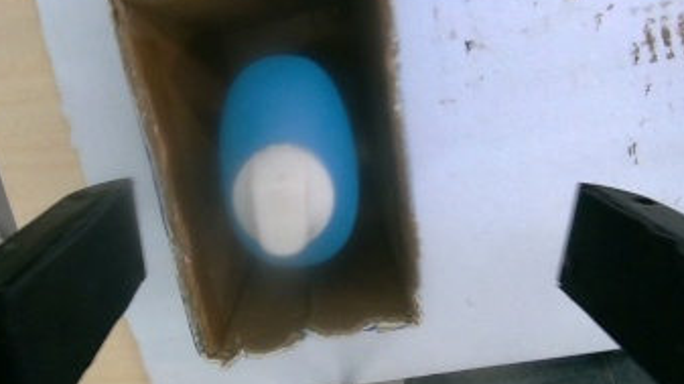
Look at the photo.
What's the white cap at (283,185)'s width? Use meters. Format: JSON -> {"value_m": 0.032}
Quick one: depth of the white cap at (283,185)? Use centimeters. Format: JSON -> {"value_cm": 13.4}
